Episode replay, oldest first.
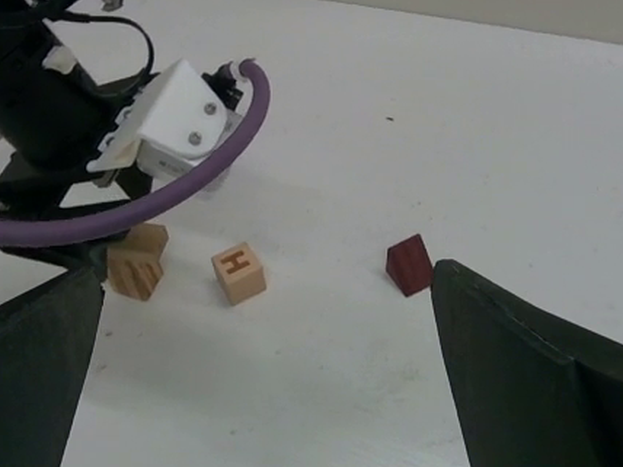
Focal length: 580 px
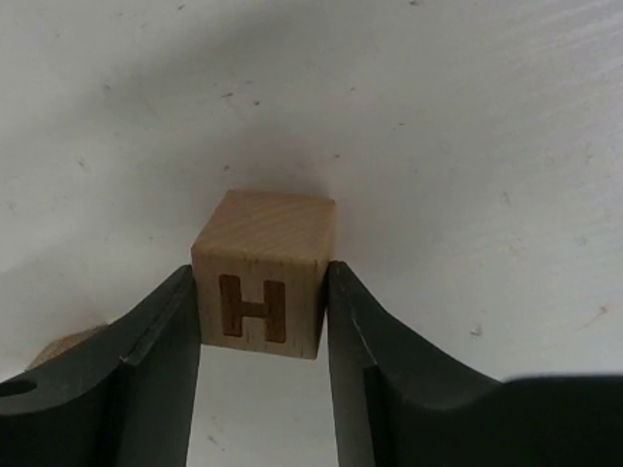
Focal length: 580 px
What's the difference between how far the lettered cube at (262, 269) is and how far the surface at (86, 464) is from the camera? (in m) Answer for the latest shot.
0.071 meters

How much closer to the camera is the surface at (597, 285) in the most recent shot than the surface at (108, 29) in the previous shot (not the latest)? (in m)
0.531 meters

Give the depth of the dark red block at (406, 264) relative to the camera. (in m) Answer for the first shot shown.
0.432 meters

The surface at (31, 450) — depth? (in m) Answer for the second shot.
0.049 meters

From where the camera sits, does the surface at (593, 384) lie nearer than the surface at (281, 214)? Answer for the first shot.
yes

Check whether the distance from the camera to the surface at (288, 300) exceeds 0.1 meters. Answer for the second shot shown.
yes

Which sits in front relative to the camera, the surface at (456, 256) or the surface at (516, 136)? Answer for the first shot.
the surface at (456, 256)

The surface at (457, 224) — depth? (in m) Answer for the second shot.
0.149 meters

